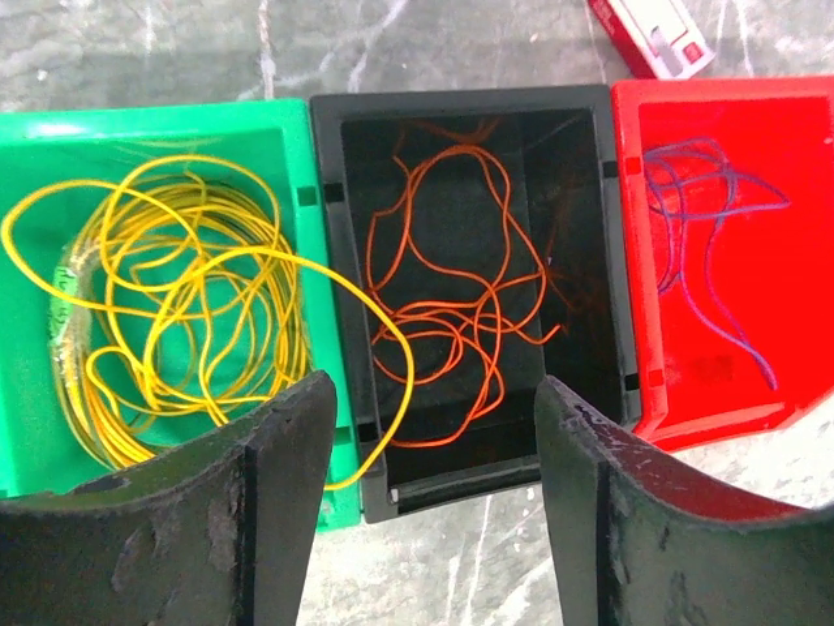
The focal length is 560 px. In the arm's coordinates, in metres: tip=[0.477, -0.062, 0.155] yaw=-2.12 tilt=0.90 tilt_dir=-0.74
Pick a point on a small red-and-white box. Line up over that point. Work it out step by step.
Small red-and-white box: at (648, 33)
Spot straight below the gripper: (379, 348)
Error right in the image ≈ 0.139 m
Error up in the image ≈ 0.169 m
Image right, in the arm's axes = (cos(yaw), sin(yaw)) = (cos(-2.12), sin(-2.12)) = (-0.522, -0.853)
Image up, in the arm's axes = (-sin(yaw), cos(yaw)) = (0.853, -0.522)
Move = error right × image right + error up × image up = 0.139 × (-0.522, -0.853) + 0.169 × (0.853, -0.522) = (0.072, -0.207) m
Goal = tip + move = (0.477, -0.062) + (0.072, -0.207) = (0.549, -0.269) m
Length of the move = √(0.072² + (-0.207)²) = 0.219 m
Already lined up (within 0.02 m)? 0.219 ≥ 0.02, so no
